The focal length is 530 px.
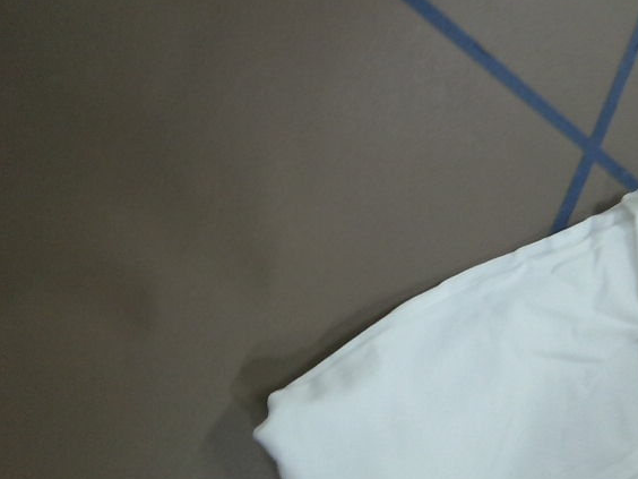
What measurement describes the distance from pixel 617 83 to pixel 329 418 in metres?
0.266

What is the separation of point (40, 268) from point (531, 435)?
268 mm

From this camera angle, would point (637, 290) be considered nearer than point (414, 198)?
No

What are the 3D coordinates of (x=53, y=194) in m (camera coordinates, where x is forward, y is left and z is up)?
(0.211, 0.106, 0.018)

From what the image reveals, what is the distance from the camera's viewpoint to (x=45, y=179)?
210mm

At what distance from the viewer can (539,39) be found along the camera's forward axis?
0.985 feet

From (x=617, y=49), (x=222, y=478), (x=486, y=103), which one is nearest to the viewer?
(x=222, y=478)

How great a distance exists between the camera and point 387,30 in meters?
0.263

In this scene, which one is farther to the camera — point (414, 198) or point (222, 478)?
point (414, 198)

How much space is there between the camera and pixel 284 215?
244mm

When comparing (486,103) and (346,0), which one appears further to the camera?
(486,103)

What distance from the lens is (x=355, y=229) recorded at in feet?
0.846

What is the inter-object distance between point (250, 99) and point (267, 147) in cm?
2.3

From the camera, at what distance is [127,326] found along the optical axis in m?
0.220

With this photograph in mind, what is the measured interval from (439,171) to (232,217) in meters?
0.112

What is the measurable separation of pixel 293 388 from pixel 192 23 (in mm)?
170

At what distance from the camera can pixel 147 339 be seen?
223 mm

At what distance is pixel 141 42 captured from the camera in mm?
224

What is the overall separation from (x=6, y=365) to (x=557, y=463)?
293mm

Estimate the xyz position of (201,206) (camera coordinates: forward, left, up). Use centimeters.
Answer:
(23.1, 5.1, 1.4)

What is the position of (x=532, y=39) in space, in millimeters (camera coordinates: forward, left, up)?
(299, -121, 114)

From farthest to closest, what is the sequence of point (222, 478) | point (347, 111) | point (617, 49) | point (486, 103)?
point (617, 49) > point (486, 103) > point (347, 111) > point (222, 478)

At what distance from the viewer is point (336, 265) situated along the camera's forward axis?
25.4 centimetres
